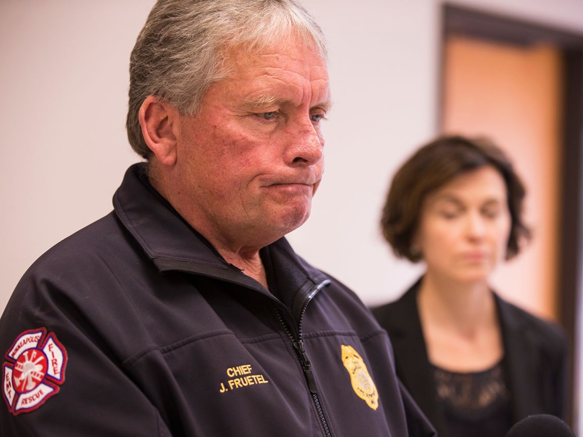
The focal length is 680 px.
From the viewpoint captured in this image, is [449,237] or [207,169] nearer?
[207,169]

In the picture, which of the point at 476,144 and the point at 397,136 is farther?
the point at 397,136

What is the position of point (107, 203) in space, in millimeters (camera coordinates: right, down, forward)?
(-503, -40, 1860)

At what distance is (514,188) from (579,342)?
6.38ft

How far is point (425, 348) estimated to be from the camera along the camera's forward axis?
2060mm

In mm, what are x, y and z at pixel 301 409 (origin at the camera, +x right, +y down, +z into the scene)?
(16, 309, 1096)

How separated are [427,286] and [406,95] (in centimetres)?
110

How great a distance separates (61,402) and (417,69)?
2.48m

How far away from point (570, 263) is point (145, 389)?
3.43m

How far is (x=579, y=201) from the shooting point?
380cm

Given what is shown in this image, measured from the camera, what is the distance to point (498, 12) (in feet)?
10.7

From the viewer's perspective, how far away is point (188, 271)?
42.3 inches

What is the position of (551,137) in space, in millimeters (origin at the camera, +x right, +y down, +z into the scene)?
(1503, -470, 3889)

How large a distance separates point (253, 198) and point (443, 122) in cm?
230

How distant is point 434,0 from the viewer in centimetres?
306

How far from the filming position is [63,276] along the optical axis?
1.00 meters

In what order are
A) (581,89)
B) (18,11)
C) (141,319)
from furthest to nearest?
(581,89), (18,11), (141,319)

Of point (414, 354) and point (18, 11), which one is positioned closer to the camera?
point (18, 11)

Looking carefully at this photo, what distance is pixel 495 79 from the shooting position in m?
3.61

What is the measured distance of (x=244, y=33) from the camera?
113 centimetres

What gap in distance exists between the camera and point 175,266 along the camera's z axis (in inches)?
42.1

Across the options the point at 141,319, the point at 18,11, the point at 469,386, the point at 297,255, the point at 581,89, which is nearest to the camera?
the point at 141,319

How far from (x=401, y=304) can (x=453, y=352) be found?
22cm
